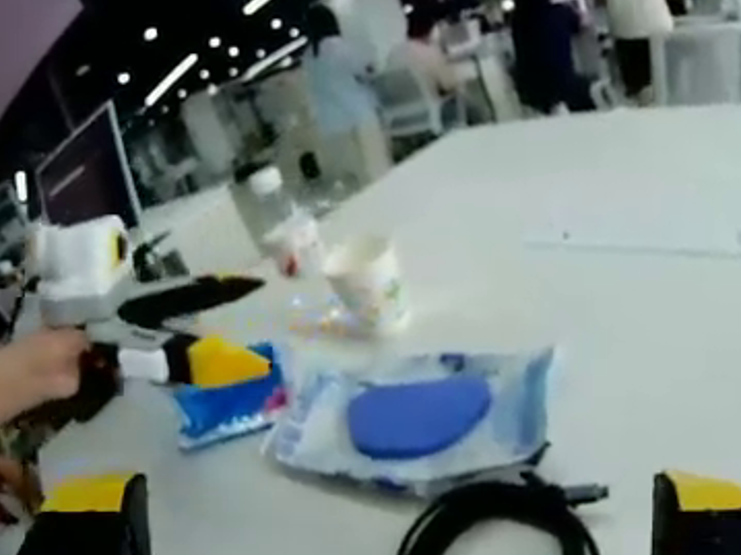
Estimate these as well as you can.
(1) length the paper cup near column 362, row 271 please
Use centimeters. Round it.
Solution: close to 10 centimeters
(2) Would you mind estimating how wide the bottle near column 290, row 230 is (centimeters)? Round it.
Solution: roughly 6 centimeters
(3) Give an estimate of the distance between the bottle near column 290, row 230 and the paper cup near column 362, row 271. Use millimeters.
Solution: Estimated: 106 millimeters.
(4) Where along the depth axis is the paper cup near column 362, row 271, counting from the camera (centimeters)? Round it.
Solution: 38 centimeters or so.
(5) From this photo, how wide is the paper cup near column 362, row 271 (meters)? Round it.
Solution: About 0.06 meters, judging by the image.
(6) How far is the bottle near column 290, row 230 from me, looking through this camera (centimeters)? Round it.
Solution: Its depth is about 43 centimeters.
